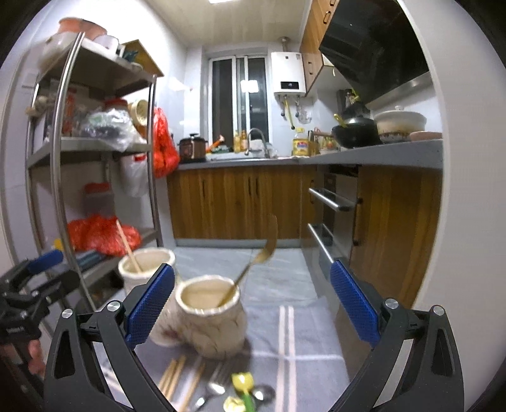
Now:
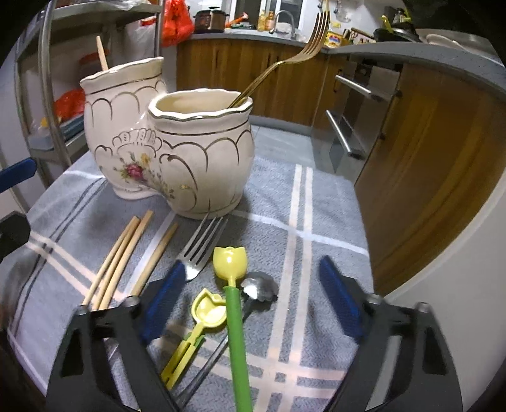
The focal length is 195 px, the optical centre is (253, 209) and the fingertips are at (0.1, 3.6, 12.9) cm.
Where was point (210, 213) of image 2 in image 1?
[226, 355]
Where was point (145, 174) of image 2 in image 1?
[180, 336]
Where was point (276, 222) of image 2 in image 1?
[269, 354]
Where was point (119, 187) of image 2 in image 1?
[158, 339]
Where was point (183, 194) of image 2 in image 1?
[208, 348]
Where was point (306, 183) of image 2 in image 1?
[289, 321]
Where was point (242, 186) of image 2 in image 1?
[243, 338]
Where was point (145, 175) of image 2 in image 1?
[180, 336]
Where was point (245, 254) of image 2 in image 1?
[251, 376]
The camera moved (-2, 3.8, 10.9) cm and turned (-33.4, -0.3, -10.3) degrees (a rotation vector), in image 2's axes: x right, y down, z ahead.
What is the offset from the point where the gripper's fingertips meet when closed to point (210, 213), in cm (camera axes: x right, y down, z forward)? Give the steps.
In image 1: (226, 355)
Lens distortion: too large to triangulate
Depth ≈ 16.3 cm
Right of the camera = (x − centre x) × depth ÷ focal length = (210 − 253) × 16.3 ÷ 195 = -3.6 cm
Down from the camera = (y − centre y) × depth ÷ focal length = (213 − 209) × 16.3 ÷ 195 = 0.3 cm
Offset = (right, down, depth) − fingertips = (-3.6, 0.3, 16.3) − (0.1, 3.6, 12.9) = (-3.7, -3.3, 3.4) cm
If I closed now, would that point be between the fingertips? no
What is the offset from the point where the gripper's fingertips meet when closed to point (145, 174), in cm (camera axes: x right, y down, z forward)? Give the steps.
In image 1: (180, 336)
Lens distortion: too large to triangulate
Depth ≈ 14.3 cm
Right of the camera ≈ -9.0 cm
Down from the camera ≈ -2.9 cm
Offset = (right, down, depth) − fingertips = (-9.0, -2.9, 14.3) − (0.1, 3.6, 12.9) = (-9.1, -6.5, 1.4) cm
If I closed now, would that point be between the fingertips? no
